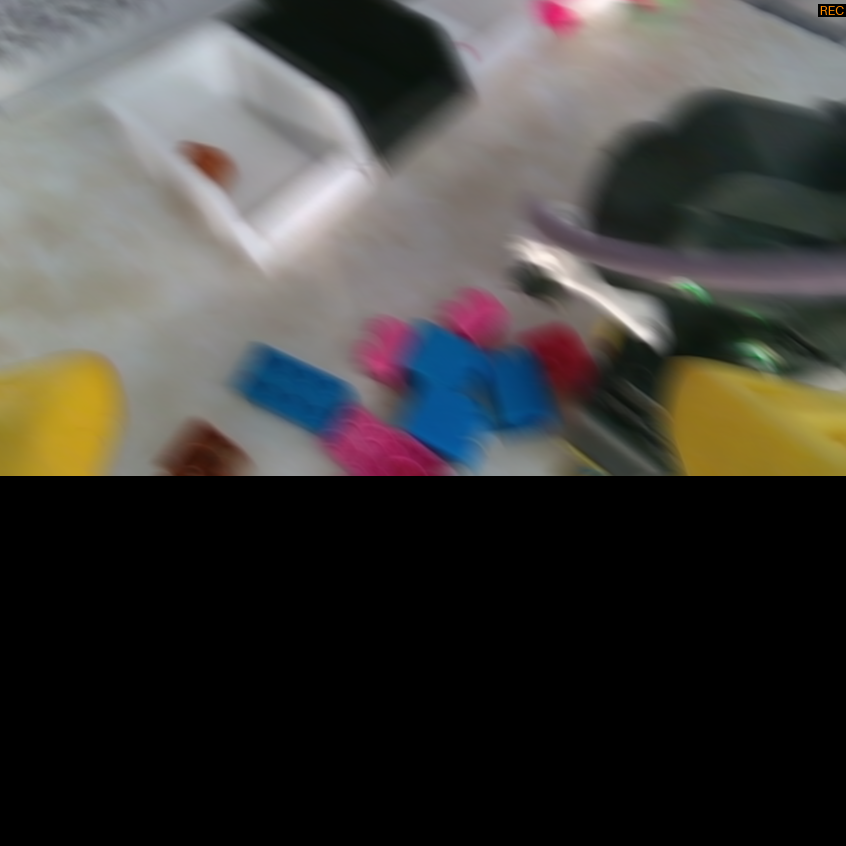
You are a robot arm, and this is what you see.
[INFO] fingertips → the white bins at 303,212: 30.9 cm
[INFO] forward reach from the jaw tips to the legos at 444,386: 17.0 cm
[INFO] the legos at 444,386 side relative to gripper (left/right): right
